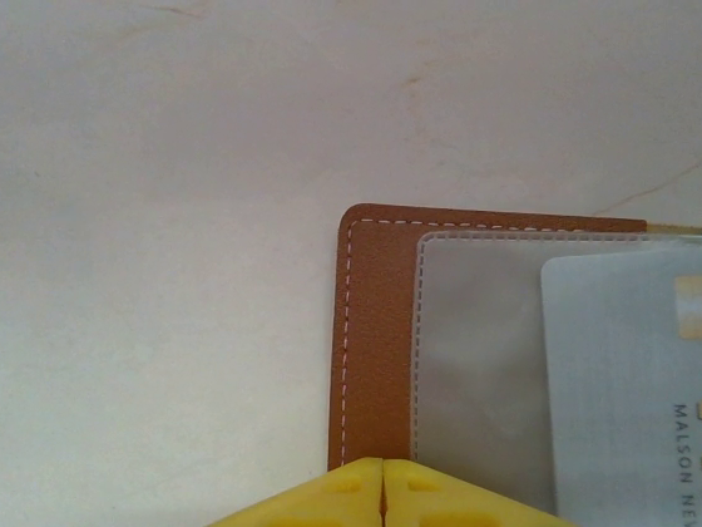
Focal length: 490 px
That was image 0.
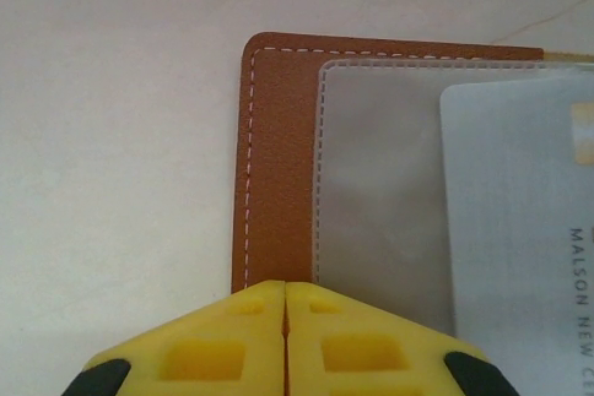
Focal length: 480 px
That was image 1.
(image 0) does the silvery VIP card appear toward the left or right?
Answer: right
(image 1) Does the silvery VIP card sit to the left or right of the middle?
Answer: right
